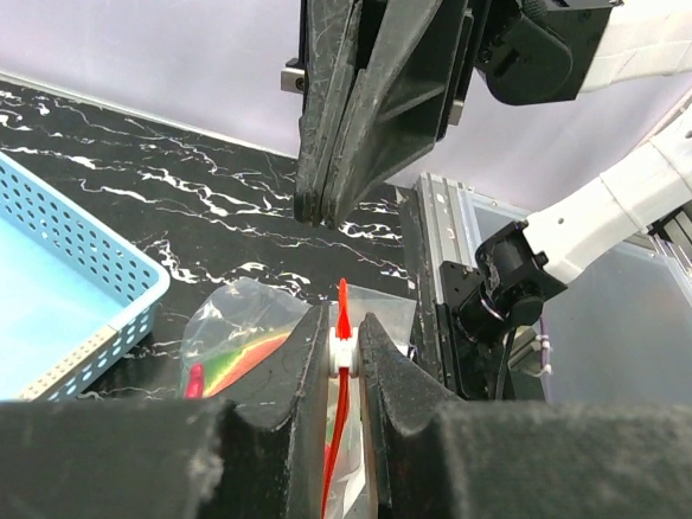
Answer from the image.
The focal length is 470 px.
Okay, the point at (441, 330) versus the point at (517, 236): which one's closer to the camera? point at (517, 236)
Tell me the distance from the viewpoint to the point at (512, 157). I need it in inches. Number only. 28.8
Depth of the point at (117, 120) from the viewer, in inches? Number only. 23.6
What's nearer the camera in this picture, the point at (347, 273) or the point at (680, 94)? point at (347, 273)
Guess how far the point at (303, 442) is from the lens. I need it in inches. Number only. 3.0
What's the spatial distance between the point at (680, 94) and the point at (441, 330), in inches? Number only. 19.4
